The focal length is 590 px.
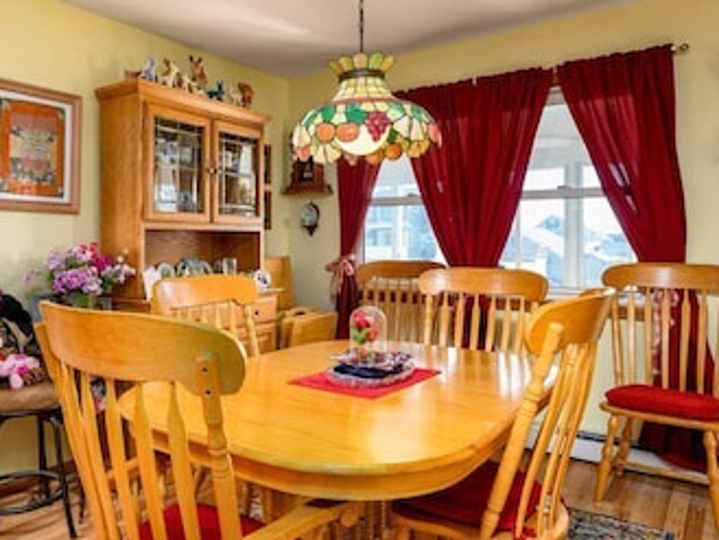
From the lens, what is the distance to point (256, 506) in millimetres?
2616

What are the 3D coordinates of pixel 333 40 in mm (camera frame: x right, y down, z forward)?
(-180, -1403, 3573)

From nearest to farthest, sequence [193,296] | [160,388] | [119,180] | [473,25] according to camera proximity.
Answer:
[160,388], [193,296], [119,180], [473,25]

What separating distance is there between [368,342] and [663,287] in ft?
5.39

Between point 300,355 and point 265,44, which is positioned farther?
point 265,44

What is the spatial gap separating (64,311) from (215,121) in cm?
249

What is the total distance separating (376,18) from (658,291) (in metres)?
1.99

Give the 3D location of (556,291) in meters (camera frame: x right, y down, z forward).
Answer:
(1.07, 0.11, 3.60)

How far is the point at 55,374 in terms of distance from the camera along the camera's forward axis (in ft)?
3.62

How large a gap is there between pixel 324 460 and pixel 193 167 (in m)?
2.39

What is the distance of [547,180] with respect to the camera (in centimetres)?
361

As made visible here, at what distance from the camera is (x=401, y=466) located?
1.19 meters

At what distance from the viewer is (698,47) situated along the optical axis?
314 centimetres

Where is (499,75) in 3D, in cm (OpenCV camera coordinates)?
(77, -113, 356)

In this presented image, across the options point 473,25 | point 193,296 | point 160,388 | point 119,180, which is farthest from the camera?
point 473,25

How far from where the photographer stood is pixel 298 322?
3672 mm

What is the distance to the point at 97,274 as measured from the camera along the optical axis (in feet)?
8.62

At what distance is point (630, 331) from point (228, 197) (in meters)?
2.21

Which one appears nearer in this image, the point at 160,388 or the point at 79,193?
the point at 160,388

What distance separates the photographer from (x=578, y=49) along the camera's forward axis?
340cm

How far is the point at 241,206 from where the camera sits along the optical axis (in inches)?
140

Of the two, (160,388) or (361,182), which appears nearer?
(160,388)

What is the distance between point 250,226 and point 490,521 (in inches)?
97.4
